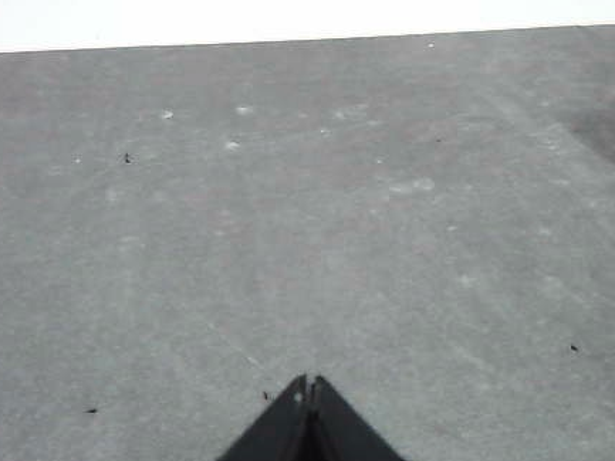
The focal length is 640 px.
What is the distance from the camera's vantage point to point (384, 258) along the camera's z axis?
0.362m

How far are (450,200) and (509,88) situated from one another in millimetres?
224

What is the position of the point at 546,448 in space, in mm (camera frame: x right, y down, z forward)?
(94, 86, 250)

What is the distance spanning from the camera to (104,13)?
677 millimetres

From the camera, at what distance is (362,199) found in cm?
42.0

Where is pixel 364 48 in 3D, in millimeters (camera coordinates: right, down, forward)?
(60, -191, 691)

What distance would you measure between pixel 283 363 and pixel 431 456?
0.078 m

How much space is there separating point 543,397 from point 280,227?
0.594 feet

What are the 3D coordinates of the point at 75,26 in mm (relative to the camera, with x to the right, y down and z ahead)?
(-237, -209, 678)

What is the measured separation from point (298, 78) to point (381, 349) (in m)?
0.374

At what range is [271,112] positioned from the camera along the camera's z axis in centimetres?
54.2

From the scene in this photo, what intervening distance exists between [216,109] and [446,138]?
19.1 centimetres

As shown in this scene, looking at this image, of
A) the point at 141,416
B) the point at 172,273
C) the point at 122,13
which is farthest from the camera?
the point at 122,13

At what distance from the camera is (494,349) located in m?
0.299

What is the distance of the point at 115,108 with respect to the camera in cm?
55.0

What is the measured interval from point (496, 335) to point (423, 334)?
0.113 feet

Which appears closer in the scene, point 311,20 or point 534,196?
point 534,196

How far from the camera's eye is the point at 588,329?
0.311 metres

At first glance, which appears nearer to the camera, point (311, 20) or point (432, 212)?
point (432, 212)

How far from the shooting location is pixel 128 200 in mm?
417

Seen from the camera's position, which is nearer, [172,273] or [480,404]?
[480,404]

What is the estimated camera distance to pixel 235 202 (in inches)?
16.36

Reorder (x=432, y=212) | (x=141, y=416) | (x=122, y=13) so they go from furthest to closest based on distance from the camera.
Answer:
1. (x=122, y=13)
2. (x=432, y=212)
3. (x=141, y=416)
